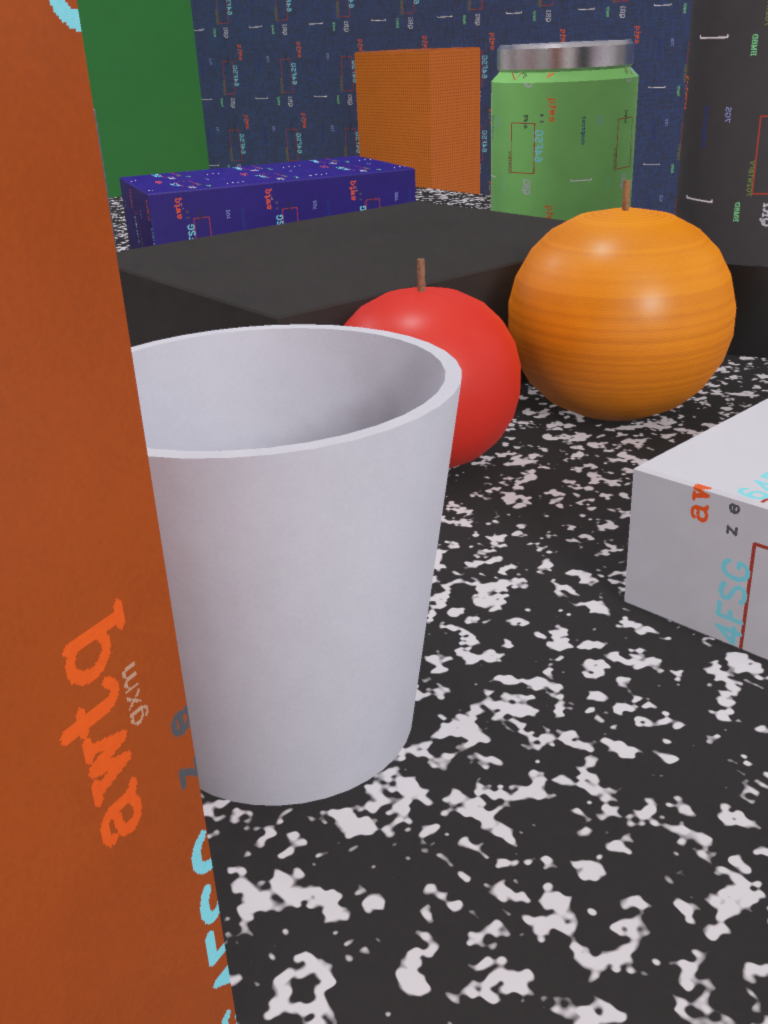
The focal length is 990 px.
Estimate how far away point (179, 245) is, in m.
0.46
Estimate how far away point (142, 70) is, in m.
3.13
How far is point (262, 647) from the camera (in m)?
0.17
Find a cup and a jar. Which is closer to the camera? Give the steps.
Cup: at (298, 543), depth ≈ 16.2 cm
Jar: at (562, 127), depth ≈ 58.6 cm
Comparison: 16.2 < 58.6
Answer: cup
